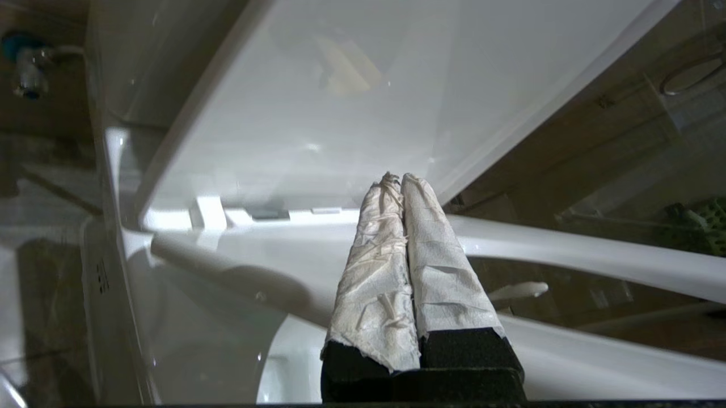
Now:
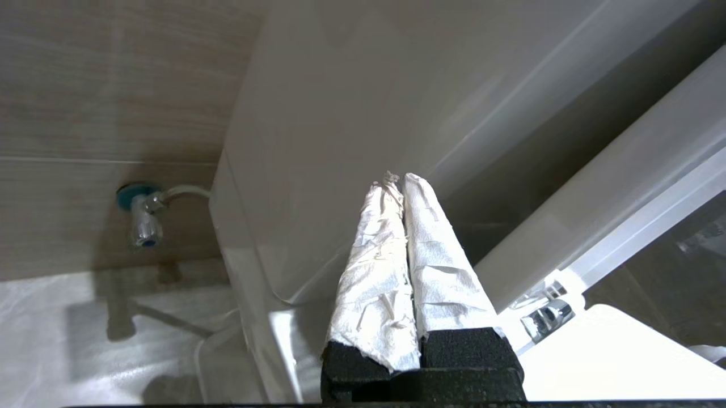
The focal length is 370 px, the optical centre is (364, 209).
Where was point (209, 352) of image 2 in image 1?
[96, 227]
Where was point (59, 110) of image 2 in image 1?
out of view
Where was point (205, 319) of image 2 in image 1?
[97, 198]
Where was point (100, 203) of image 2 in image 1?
out of view
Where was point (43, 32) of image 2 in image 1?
out of view
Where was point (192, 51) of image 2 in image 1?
out of view
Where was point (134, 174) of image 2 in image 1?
[21, 22]
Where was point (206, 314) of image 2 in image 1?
[100, 195]
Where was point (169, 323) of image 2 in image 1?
[58, 194]
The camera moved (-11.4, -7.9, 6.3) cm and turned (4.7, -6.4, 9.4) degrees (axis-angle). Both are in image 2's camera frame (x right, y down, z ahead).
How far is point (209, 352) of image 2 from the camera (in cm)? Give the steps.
Same point in image 1: (96, 227)
Lens distortion: small
Without the rotation = (96, 227) rotated by (-4.7, 6.4, -9.4) degrees = (160, 293)
Parallax in y = 293 - 352 = -59 px
Pixels from centre = 293 - 209 = 84 px
Depth = (focal length * move down - pixels from centre * move ahead) / parallax = (370 * (-7.9) - 84 * 6.3) / (-59) = (-2923 - 529.2) / (-59) = -3452.2 / (-59) = 58.5 cm
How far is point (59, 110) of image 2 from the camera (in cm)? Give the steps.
Same point in image 1: out of view, so can't triangulate
Depth by eye: about 34.1 cm
